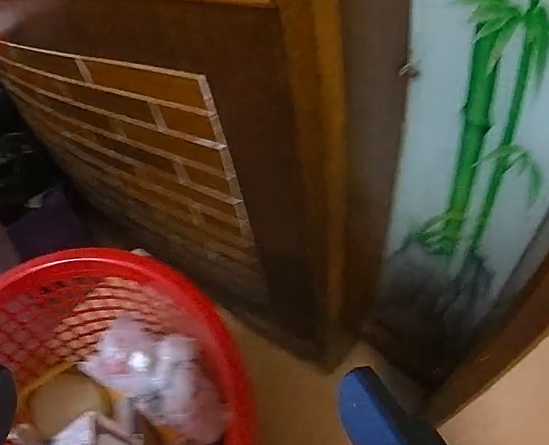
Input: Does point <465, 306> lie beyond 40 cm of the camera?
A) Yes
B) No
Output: A) Yes
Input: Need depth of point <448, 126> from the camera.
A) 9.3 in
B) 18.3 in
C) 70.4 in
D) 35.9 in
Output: B) 18.3 in
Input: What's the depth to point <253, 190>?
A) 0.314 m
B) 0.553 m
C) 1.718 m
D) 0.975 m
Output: B) 0.553 m
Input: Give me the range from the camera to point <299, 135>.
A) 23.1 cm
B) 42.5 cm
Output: B) 42.5 cm
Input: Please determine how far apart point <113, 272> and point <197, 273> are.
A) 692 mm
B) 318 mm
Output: A) 692 mm
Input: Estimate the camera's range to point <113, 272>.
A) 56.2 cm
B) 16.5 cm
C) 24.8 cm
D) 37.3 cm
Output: C) 24.8 cm
